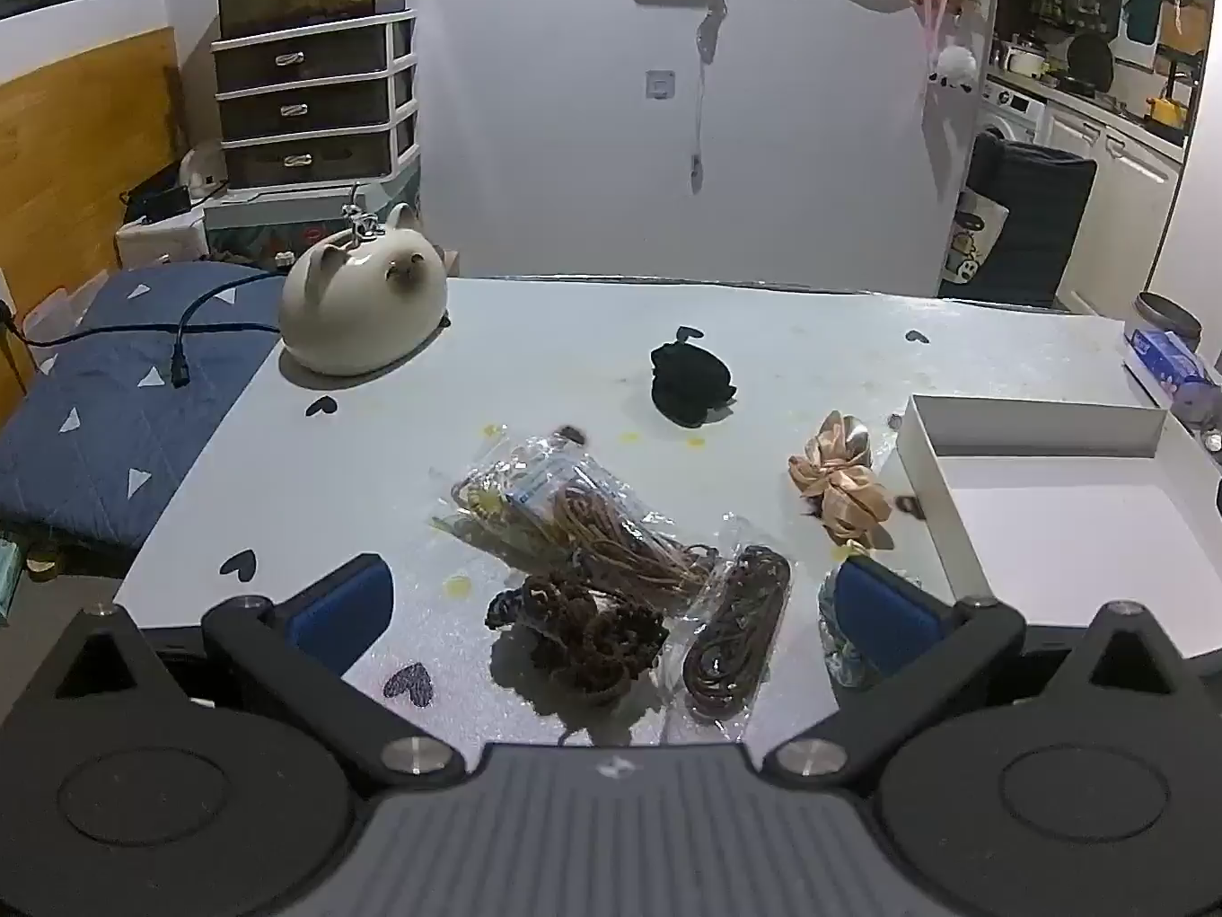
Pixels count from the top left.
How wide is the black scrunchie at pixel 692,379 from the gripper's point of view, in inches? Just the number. 2.5
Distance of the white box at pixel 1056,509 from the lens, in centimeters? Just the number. 45.9
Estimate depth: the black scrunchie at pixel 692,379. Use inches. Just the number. 21.5
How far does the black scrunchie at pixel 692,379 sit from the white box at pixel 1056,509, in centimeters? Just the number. 33.0
